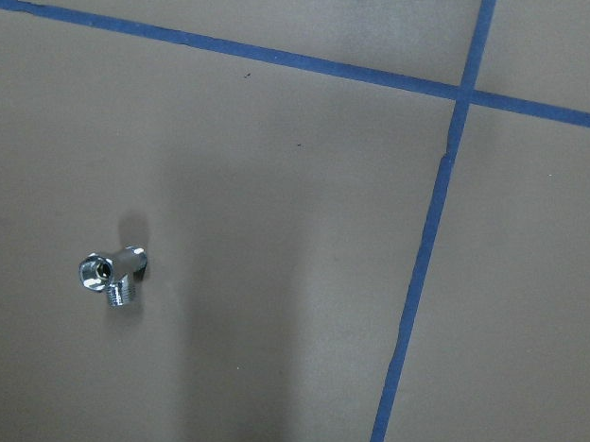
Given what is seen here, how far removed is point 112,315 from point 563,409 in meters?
0.35

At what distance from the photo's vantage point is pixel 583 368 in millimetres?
321

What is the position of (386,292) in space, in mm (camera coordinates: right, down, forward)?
(69, 54, 332)

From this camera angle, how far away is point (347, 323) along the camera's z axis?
337mm

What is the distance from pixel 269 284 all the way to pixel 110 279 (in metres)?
0.12

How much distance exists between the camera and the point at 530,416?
0.33 m

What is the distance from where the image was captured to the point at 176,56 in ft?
1.10

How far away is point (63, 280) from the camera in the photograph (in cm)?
35.7

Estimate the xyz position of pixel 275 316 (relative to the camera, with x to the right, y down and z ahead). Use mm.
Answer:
(-15, 75, 342)

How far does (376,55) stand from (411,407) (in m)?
0.27

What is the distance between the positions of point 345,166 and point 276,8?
12.9 cm

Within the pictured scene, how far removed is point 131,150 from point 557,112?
12.50 inches

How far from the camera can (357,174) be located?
1.073 ft

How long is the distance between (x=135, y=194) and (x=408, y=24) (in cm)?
24.3

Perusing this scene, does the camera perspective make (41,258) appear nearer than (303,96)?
No

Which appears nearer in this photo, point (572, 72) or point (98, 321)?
point (572, 72)

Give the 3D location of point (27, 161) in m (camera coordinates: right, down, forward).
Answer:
(-0.215, -0.048, 0.352)

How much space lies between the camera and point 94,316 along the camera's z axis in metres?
0.36

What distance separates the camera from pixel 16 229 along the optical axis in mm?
358

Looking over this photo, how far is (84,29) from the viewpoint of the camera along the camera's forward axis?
340mm

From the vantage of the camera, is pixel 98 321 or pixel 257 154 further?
pixel 98 321
